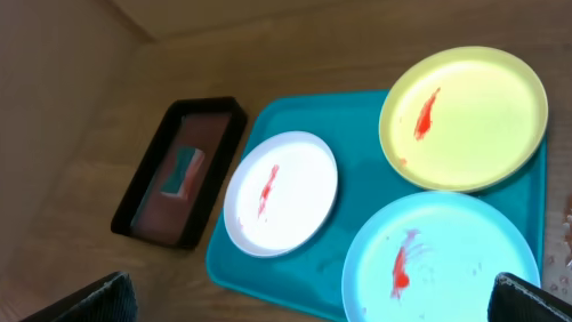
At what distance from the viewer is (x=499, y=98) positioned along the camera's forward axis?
41.4cm

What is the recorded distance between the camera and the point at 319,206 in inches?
19.34

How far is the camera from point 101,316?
84 mm

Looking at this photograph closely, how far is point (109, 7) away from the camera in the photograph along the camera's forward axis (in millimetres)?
976

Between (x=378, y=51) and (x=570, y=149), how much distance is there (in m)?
0.304

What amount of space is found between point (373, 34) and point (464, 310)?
43.5 cm

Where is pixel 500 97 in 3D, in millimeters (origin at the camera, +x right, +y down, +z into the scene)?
(251, -74, 413)

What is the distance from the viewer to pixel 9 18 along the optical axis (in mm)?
834

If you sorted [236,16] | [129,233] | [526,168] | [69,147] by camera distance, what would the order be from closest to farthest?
[526,168], [129,233], [236,16], [69,147]

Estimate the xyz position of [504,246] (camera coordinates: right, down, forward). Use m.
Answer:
(0.213, 0.083, 0.348)

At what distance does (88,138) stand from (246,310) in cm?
70.1

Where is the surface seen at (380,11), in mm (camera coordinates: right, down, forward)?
(162, -254, 617)

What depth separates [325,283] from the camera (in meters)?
0.436

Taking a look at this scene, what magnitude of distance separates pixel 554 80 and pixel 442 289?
0.898 ft

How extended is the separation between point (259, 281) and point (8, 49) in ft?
2.562

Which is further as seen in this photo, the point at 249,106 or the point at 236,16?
the point at 236,16

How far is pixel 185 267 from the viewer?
1.876 ft

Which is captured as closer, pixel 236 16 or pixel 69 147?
pixel 236 16

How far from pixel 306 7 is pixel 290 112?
261mm

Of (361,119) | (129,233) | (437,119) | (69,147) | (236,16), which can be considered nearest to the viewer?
(437,119)

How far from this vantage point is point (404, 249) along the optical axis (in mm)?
400

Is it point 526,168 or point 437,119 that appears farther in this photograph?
point 437,119

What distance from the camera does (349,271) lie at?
40.7cm
